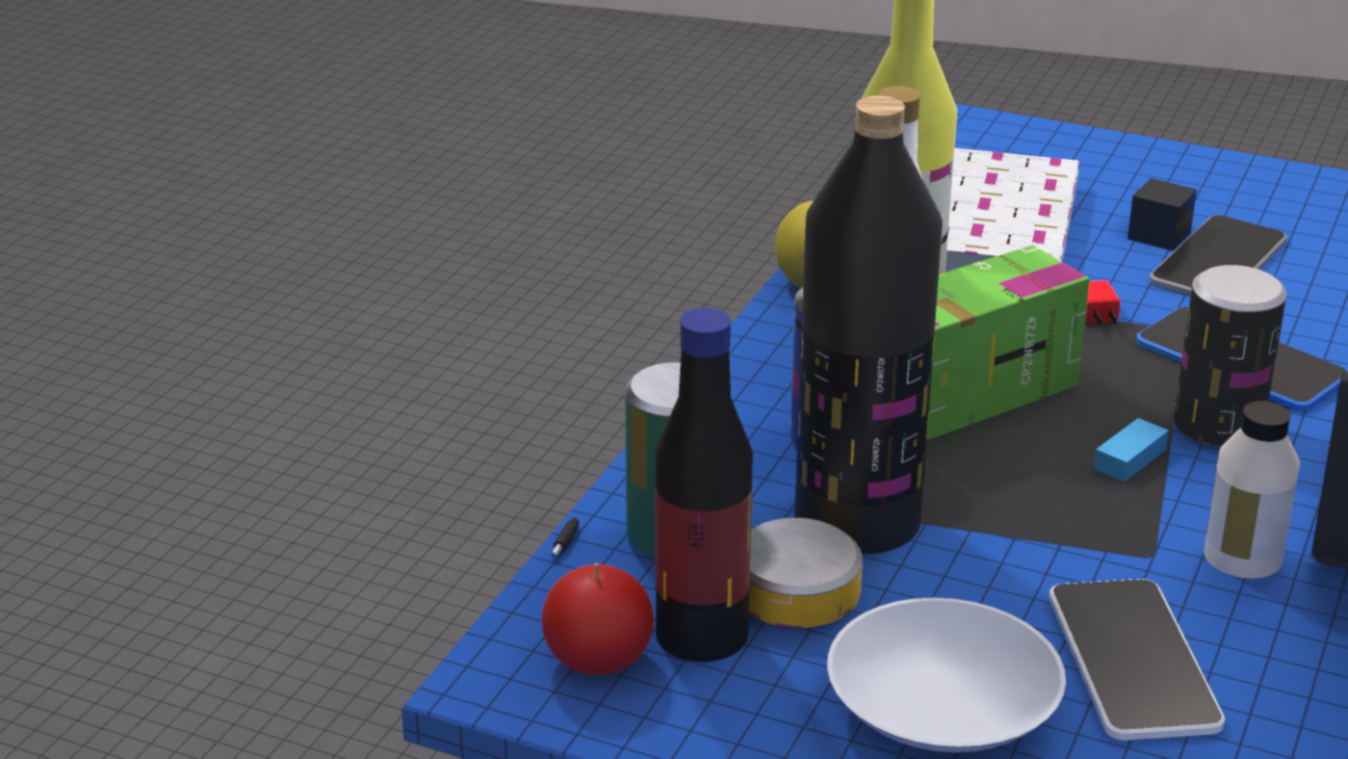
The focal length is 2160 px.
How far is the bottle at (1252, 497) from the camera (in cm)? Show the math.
True size: about 12.1 cm
Opposite edges: (1239, 576), (1268, 402)
Size in pixels = sqrt((1268 - 1239)^2 + (576 - 402)^2) = 176 px
Depth = focal length * true size / size in pixels = 2160 * 12.1 / 176 = 148.5 cm
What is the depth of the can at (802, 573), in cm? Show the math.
True size: about 7.2 cm
Opposite edges: (751, 572), (861, 576)
Size in pixels = sqrt((861 - 751)^2 + (576 - 572)^2) = 110 px
Depth = focal length * true size / size in pixels = 2160 * 7.2 / 110 = 141.4 cm
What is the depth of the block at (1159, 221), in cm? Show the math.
True size: about 5.7 cm
Opposite edges: (1153, 246), (1169, 182)
Size in pixels = sqrt((1169 - 1153)^2 + (246 - 182)^2) = 66 px
Depth = focal length * true size / size in pixels = 2160 * 5.7 / 66 = 186.5 cm
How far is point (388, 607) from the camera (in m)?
2.47
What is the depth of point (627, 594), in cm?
133.1
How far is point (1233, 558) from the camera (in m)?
1.44
